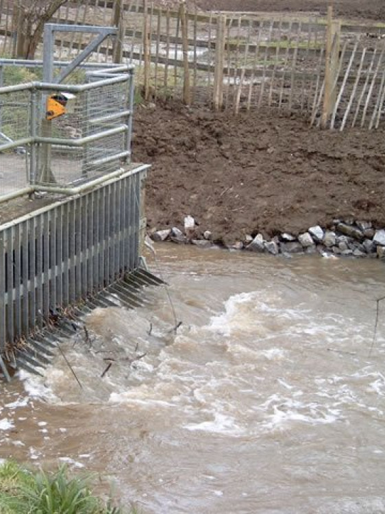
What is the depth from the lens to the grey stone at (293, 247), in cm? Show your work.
Opposite edges: (279, 248), (303, 246)
True size across the view: about 36.7 cm
Size in the image = sqrt((303 - 279)^2 + (248 - 246)^2) = 24 px
Focal length: about 920 px
Distance from the camera = focal length * true size / size in the image = 920 * 36.7 / 24 = 1406.8 cm
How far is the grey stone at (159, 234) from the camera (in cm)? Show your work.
Opposite edges: (150, 235), (170, 232)
True size across the view: about 33.7 cm
Size in the image = sqrt((170 - 150)^2 + (235 - 232)^2) = 20 px
Distance from the camera = focal length * true size / size in the image = 920 * 33.7 / 20 = 1550.2 cm
